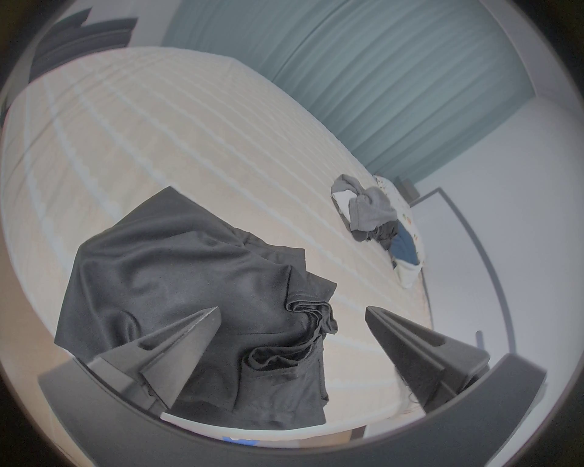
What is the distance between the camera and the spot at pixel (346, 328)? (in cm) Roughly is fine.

I'd estimate 26 cm.

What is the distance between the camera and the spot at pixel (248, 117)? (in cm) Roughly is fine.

I'd estimate 38 cm.

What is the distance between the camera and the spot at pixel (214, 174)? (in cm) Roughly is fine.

I'd estimate 23 cm.

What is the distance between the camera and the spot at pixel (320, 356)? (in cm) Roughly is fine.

I'd estimate 19 cm.

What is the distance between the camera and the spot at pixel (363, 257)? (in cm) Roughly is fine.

I'd estimate 41 cm.

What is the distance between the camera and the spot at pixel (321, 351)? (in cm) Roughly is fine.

I'd estimate 20 cm.

